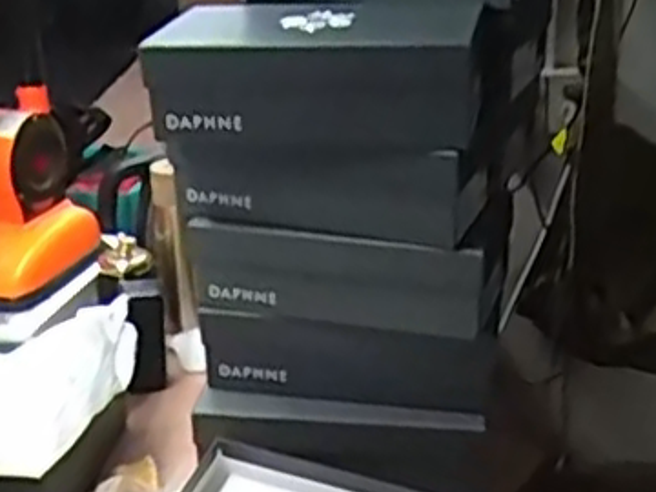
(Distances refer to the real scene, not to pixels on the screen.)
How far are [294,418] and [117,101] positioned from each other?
660 millimetres

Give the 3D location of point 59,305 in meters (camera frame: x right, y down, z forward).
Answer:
(-0.310, 0.068, 1.221)

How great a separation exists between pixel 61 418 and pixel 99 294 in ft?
0.90

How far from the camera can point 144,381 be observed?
4.143ft

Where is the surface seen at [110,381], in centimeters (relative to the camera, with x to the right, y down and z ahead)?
(-20.8, 13.0, 101.6)

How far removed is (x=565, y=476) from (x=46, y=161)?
0.82 m

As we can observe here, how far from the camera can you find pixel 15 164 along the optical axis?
1.24 m

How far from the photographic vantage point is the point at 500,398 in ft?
4.75

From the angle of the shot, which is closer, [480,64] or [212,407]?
[480,64]

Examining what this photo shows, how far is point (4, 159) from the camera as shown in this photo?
1218 millimetres

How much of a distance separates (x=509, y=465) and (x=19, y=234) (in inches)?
28.20

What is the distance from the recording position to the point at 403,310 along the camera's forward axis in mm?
1006

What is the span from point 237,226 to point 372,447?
0.866 ft

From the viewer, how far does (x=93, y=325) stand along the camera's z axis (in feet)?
3.41

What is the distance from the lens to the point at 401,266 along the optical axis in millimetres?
989

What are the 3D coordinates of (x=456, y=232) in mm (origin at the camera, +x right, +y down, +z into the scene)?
(114, -12, 951)

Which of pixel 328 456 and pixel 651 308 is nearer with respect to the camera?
pixel 328 456

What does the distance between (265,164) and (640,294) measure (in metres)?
0.65

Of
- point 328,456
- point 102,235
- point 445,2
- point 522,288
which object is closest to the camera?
point 445,2

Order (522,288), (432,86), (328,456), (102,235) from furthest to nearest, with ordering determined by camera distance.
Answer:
(522,288) → (102,235) → (328,456) → (432,86)

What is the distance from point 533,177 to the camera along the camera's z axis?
135.0 cm

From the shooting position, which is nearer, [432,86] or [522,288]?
[432,86]

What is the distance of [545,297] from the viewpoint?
1.51m
